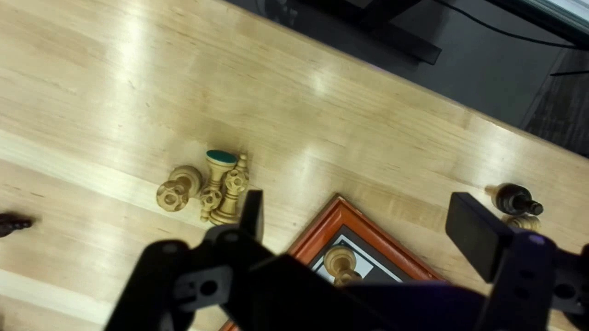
Q: How far does the chessboard @ x=384, y=244 lie from the point of view of this shot?
a: 0.323 meters b: 0.086 meters c: 0.133 meters d: 0.208 meters
A: a
Q: Distance of the surface at x=190, y=215 from the lens?
a: 0.323 meters b: 0.568 meters c: 0.184 meters
A: a
Q: How far is the surface at x=67, y=253 from me, looking through this camera?
a: 0.182 meters b: 0.102 meters c: 0.325 meters d: 0.582 meters
A: c
Q: Would you say the surface at x=468, y=286 lies more than 0.7 meters from where the camera is?
a: Yes b: No
A: b
